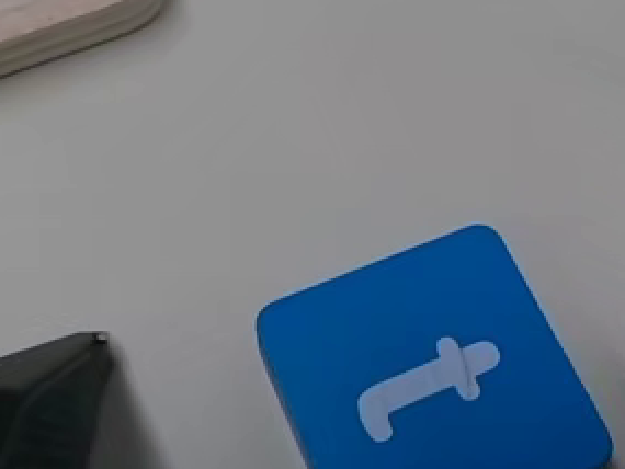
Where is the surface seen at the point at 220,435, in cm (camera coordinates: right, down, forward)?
(-1.1, 2.3, 9.9)

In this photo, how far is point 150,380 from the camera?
102 millimetres

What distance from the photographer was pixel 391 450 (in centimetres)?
8.9

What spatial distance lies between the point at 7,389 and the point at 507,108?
7.6 centimetres

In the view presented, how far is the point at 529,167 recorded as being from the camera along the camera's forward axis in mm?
116

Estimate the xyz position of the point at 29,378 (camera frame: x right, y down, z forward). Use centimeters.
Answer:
(-2.6, 1.3, 7.9)

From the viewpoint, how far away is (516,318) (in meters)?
0.096

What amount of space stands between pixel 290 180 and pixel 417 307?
0.028 meters

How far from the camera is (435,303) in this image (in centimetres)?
9.6

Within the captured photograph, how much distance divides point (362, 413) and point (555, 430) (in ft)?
0.067

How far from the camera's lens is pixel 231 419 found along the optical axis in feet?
0.329

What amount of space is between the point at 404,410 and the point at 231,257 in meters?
0.031

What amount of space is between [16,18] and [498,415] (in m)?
0.080

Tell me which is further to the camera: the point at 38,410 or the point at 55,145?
the point at 55,145

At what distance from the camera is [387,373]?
0.093 m

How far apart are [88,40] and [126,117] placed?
0.040 ft

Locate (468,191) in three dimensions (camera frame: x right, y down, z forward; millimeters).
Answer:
(20, -6, 115)

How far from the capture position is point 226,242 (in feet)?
0.361

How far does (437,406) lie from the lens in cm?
9.1
